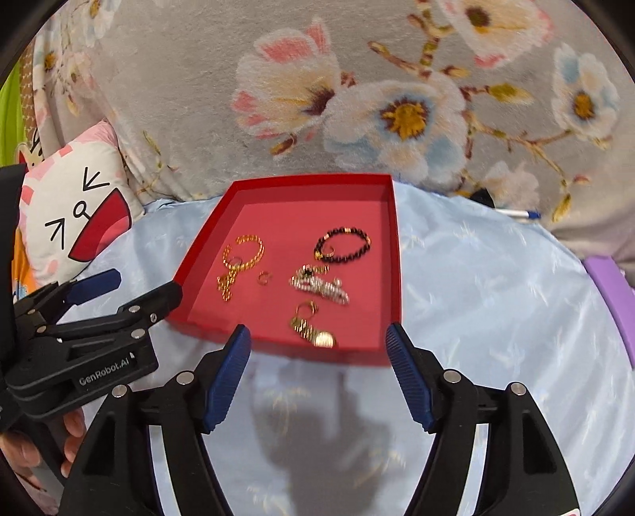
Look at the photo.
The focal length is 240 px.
the red tray near (318, 181) depth	33.9 centimetres
spatial distance the pen near (516, 213) to the spot at pixel (147, 89)	70.6 centimetres
grey flowered blanket pixel	(357, 99)
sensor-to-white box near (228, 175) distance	not visible
straight-line distance the spot at pixel (493, 218) to the spot at pixel (434, 89)	20.6 centimetres
